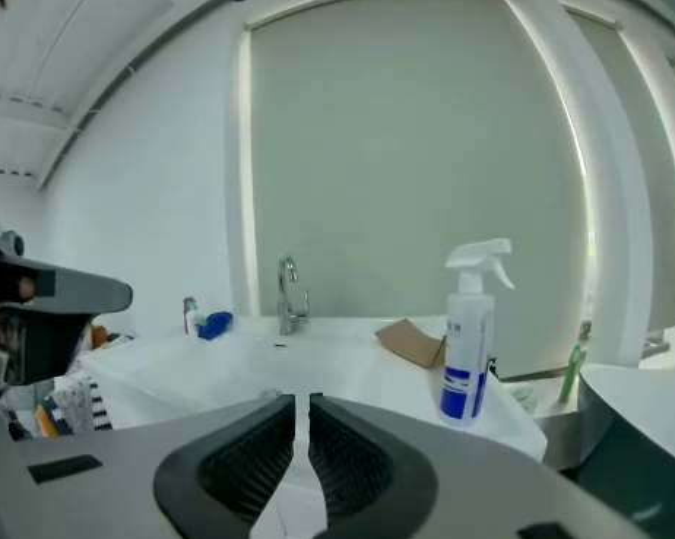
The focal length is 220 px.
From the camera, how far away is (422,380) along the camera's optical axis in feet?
1.33

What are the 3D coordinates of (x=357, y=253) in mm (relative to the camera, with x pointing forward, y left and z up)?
(898, -81, 65)

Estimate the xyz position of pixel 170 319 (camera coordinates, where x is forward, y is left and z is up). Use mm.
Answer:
(879, 825, -240)

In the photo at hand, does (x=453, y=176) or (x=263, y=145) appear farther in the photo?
(x=263, y=145)

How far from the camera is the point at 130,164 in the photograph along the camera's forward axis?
953 mm

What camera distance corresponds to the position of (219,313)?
0.78 m

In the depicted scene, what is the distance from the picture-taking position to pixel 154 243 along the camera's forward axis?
89.6cm

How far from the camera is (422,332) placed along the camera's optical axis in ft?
2.00

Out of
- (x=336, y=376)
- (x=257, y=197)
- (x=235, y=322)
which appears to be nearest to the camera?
(x=336, y=376)

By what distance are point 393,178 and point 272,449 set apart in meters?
0.94

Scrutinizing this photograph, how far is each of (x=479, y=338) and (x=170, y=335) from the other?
0.95 meters

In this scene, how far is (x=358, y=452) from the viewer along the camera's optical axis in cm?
6.4

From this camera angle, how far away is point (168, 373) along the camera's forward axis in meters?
0.40

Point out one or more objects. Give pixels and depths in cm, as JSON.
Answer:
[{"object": "spray bottle", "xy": [468, 345], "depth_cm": 25.4}]

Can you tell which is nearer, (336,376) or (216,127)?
(336,376)

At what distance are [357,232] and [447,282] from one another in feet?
1.34

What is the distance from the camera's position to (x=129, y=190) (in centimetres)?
95.2

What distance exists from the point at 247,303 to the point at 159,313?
1.710 ft
